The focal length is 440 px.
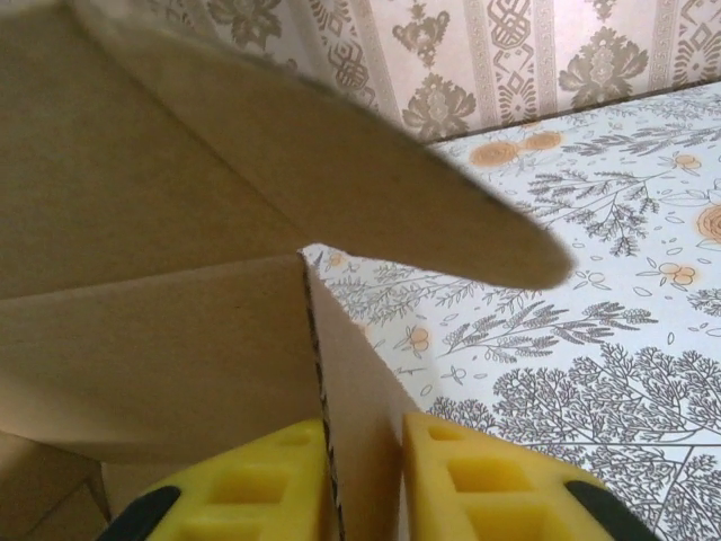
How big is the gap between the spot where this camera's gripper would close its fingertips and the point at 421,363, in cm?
15.8

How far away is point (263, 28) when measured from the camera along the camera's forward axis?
1.272 ft

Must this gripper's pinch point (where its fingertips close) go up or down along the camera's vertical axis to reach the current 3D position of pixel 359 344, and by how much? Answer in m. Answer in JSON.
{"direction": "up", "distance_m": 0.020}

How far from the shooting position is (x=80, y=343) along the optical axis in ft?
0.367

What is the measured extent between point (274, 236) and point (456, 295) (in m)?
0.217

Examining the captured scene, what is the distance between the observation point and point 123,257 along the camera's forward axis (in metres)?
0.081

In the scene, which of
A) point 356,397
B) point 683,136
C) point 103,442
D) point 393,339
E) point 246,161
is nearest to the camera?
point 246,161

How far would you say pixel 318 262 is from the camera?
0.346 metres

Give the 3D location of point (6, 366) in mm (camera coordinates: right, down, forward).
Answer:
(-106, 29, 129)

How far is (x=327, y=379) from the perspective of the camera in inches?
2.94

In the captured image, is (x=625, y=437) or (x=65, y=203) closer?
(x=65, y=203)

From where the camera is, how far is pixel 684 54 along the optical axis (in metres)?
0.357

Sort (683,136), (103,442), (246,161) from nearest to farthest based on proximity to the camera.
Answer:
1. (246,161)
2. (103,442)
3. (683,136)

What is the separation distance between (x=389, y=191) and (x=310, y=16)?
37.9cm

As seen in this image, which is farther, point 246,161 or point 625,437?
point 625,437

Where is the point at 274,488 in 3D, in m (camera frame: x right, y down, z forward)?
(-0.014, 0.035, 0.070)

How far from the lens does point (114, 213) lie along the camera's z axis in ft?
0.238

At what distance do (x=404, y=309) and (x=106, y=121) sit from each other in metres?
0.234

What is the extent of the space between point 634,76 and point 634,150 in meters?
0.098

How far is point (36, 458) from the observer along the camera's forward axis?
188mm

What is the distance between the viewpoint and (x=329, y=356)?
0.077m

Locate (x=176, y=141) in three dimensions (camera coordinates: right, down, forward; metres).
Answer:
(-0.026, -0.018, 0.061)

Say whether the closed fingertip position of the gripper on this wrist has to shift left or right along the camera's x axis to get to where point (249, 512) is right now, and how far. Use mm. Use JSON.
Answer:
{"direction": "left", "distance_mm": 17}

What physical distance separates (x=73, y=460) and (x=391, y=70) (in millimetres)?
369

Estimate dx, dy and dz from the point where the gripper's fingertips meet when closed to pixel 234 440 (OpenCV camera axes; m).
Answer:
(-0.048, 0.026, 0.064)

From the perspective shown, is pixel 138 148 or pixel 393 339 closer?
pixel 138 148

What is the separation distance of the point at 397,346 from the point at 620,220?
0.164m
